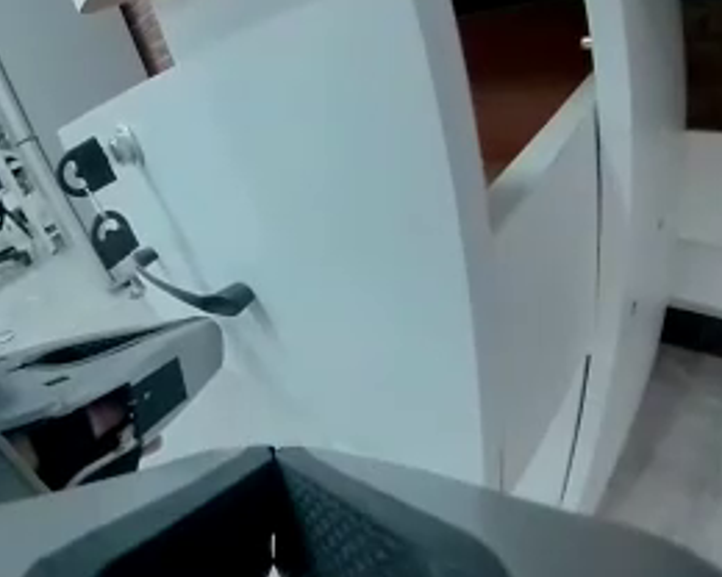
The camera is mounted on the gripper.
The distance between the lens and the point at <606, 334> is 19.2 centimetres.
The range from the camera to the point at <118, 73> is 122.7 centimetres.
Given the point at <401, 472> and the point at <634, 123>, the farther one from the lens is the point at <634, 123>.
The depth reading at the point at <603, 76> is 13.1 centimetres.
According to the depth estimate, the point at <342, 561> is 8.3 centimetres from the camera.
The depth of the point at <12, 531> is 5.3 centimetres.
